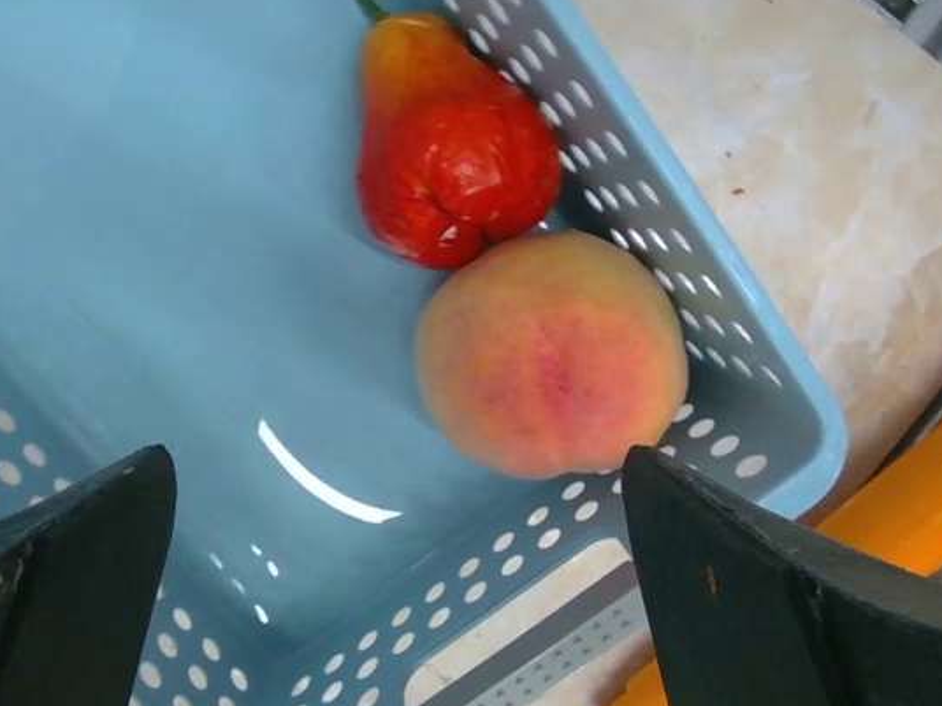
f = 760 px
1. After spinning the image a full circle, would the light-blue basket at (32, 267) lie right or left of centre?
left
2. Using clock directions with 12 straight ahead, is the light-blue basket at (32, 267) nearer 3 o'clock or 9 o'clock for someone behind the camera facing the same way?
9 o'clock
